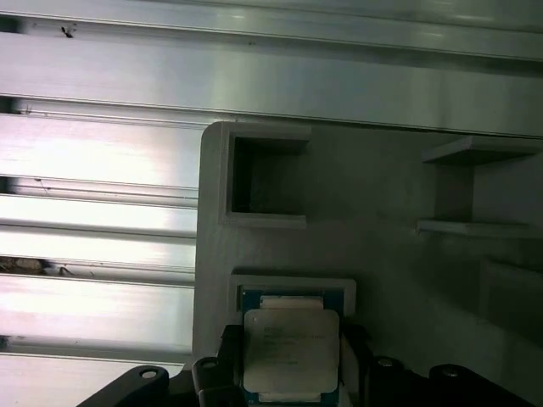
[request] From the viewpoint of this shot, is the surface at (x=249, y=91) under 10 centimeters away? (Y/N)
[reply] N
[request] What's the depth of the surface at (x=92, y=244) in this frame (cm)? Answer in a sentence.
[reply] The surface at (x=92, y=244) appears at a camera distance of 16.6 centimeters.
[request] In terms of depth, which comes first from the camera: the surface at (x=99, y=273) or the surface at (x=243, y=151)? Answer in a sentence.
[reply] Of the two, the surface at (x=99, y=273) and the surface at (x=243, y=151), the one nearest the camera is the surface at (x=243, y=151).
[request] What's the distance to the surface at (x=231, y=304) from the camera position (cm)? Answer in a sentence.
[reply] The distance from the camera to the surface at (x=231, y=304) is 15.2 centimeters.
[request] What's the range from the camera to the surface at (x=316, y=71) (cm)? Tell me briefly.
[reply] The surface at (x=316, y=71) is at a depth of 16.4 centimeters.
